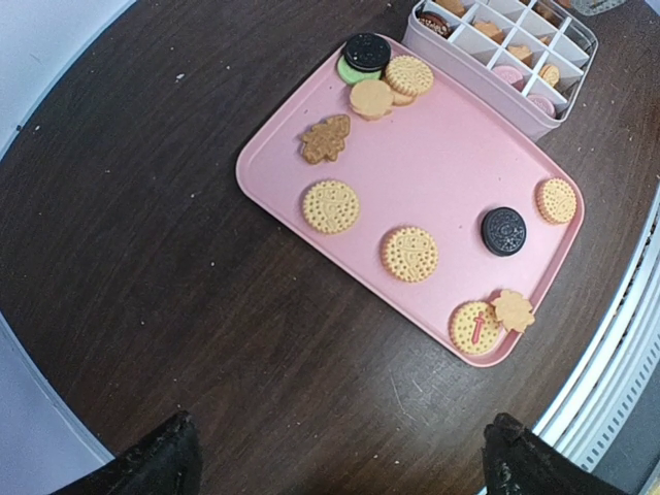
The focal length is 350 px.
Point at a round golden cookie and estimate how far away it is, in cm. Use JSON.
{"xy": [331, 205], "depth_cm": 29.4}
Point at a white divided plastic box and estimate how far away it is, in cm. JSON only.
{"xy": [468, 61], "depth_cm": 27.1}
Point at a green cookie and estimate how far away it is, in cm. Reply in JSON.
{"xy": [352, 76], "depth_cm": 30.8}
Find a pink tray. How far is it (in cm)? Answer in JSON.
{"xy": [443, 160], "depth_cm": 31.1}
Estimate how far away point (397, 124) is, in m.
0.313
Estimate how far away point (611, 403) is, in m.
0.295
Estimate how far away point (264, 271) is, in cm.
30.0
